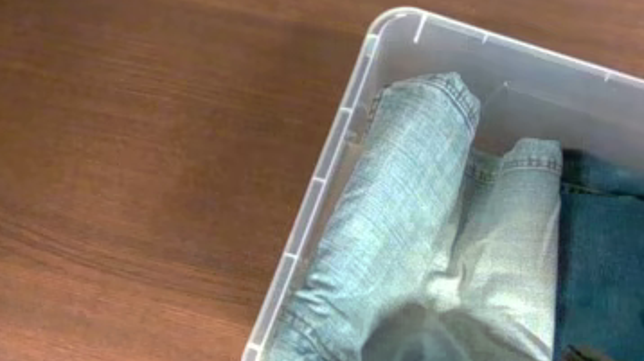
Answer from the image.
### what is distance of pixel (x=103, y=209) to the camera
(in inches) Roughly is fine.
19 in

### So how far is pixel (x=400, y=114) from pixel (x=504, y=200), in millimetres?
106 mm

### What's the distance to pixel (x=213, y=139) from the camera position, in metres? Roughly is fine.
0.51 m

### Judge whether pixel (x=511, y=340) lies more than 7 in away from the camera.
yes

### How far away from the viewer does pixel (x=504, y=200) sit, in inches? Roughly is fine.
17 in

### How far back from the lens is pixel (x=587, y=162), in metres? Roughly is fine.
0.46 m

